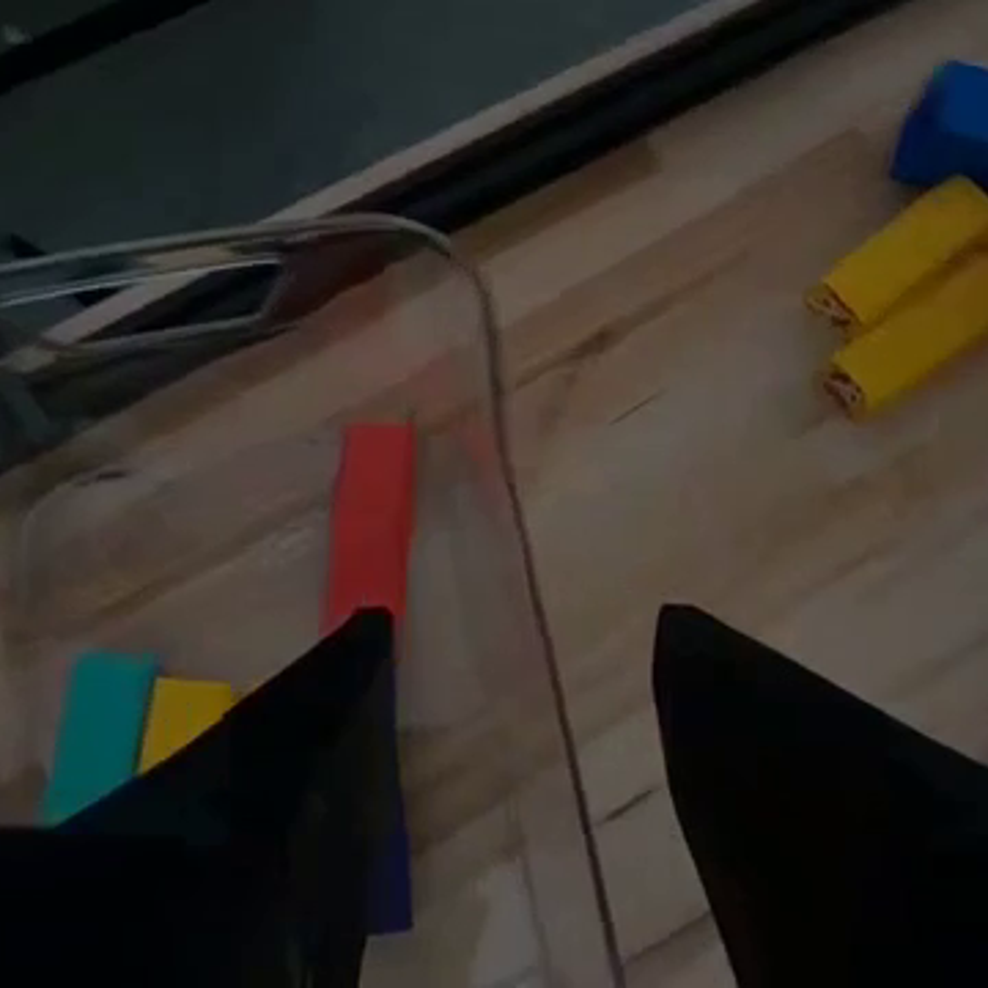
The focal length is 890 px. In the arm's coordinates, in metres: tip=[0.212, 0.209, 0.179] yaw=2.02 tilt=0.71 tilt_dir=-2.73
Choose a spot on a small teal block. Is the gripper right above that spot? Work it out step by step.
Small teal block: at (111, 676)
Going straight down, the gripper lands at: (474, 765)
Error right in the image ≈ -0.110 m
Error up in the image ≈ 0.024 m
Image right, in the arm's axes = (cos(yaw), sin(yaw)) = (cos(2.02), sin(2.02)) = (-0.434, 0.901)
Image up, in the arm's axes = (-sin(yaw), cos(yaw)) = (-0.901, -0.434)
Move = error right × image right + error up × image up = -0.110 × (-0.434, 0.901) + 0.024 × (-0.901, -0.434) = (0.026, -0.110) m
Target = tip + move = (0.212, 0.209) + (0.026, -0.110) = (0.238, 0.099) m
Distance to move = √(0.026² + (-0.110)²) = 0.113 m
Lined up (within 0.02 m)? 0.113 ≥ 0.02, so no
